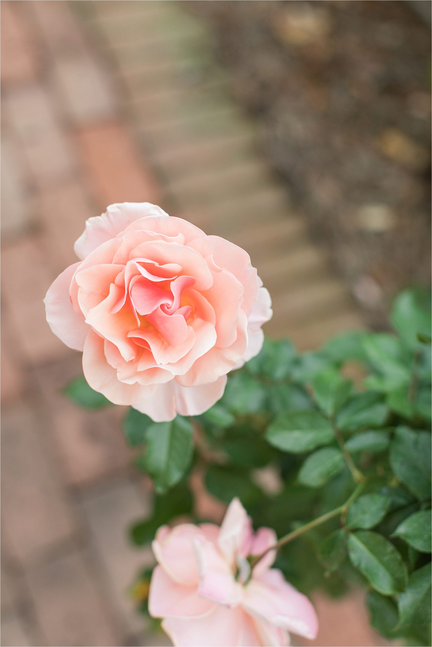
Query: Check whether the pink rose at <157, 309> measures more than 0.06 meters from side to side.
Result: yep
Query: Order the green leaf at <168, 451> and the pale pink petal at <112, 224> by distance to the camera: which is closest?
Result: pale pink petal
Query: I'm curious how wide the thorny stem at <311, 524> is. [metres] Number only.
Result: 0.003
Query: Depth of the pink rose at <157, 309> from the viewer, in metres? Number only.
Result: 0.338
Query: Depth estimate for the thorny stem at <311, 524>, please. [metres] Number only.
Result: 0.392
